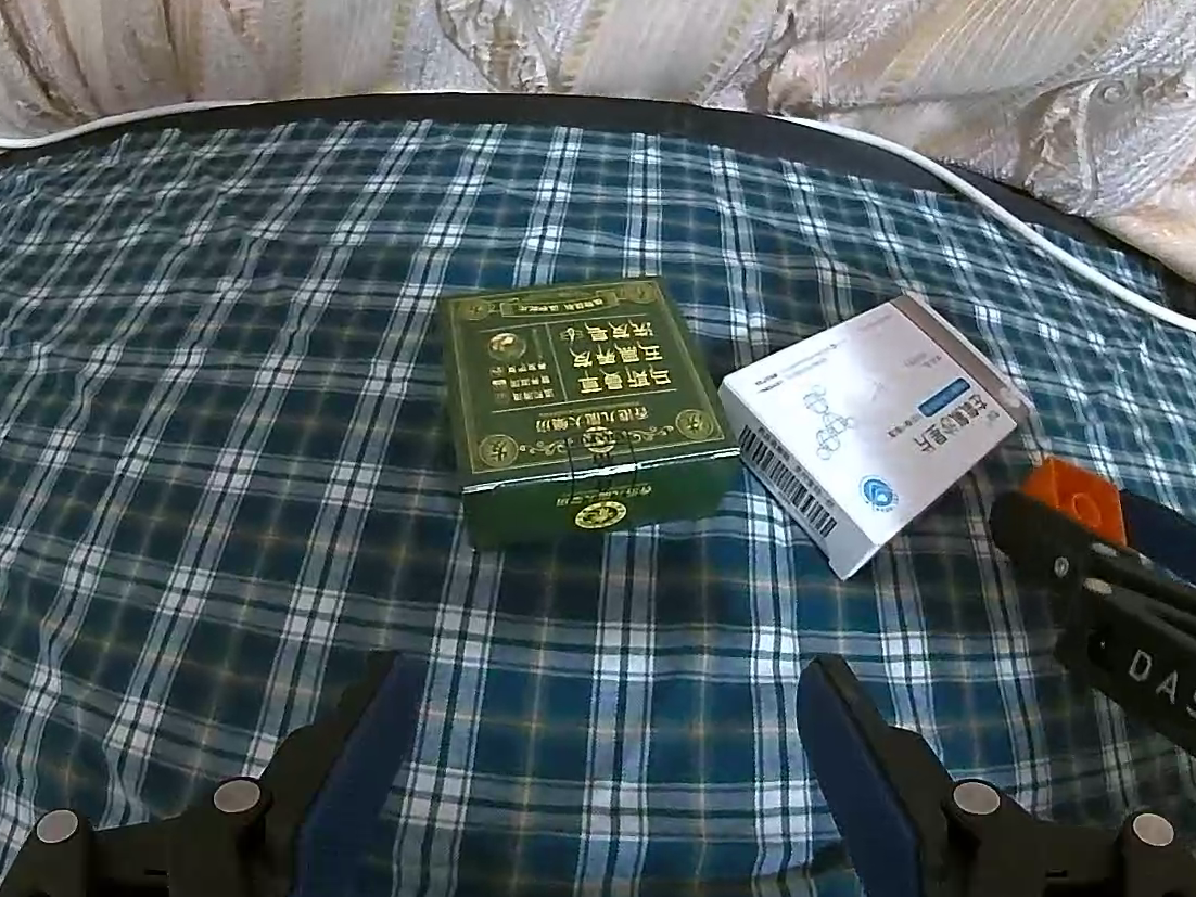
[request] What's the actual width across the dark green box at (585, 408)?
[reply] Approx. 6.4 centimeters
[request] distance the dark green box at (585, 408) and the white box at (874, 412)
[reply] Approx. 8.5 centimeters
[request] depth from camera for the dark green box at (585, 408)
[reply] Approx. 15.6 centimeters
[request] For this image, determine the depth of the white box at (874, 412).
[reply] Approx. 18.0 centimeters
